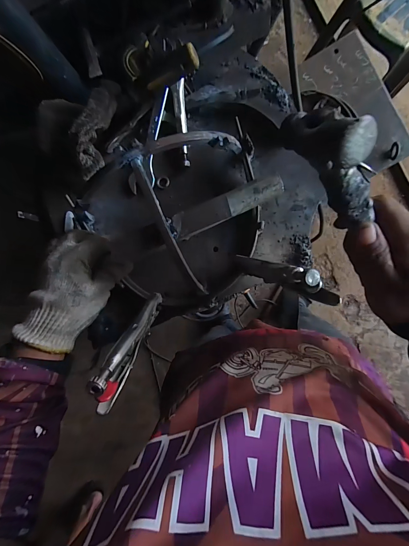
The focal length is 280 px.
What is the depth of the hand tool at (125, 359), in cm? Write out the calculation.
Edge pixels: (159, 294), (96, 412)
Real size across the line of sight ≈ 14.4 cm
Size in pixels = √((159 - 96)² + (412 - 294)²) = 134 px
Depth = focal length · real size / size in pixels = 280 · 14.4 / 134 = 30.1 cm
